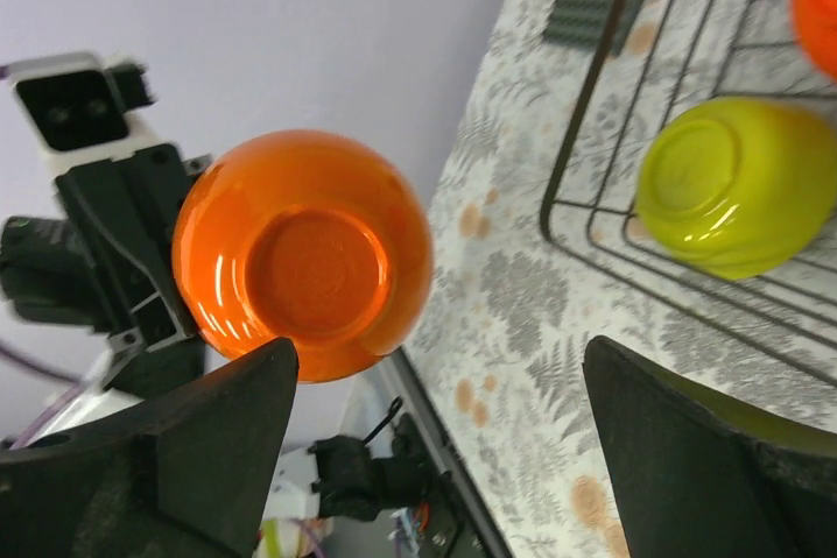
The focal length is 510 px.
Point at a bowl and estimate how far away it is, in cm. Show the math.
Position in the image: (302, 254)
Endpoints: (180, 213), (426, 292)
Size in the image = sqrt((426 - 180)^2 + (292 - 213)^2) = 258 px
Real size: about 10.1 cm
Depth = focal length * real size / size in the image = 510 * 10.1 / 258 = 20.0 cm
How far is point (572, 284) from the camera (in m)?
0.466
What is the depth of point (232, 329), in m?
0.187
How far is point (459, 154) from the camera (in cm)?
70.0
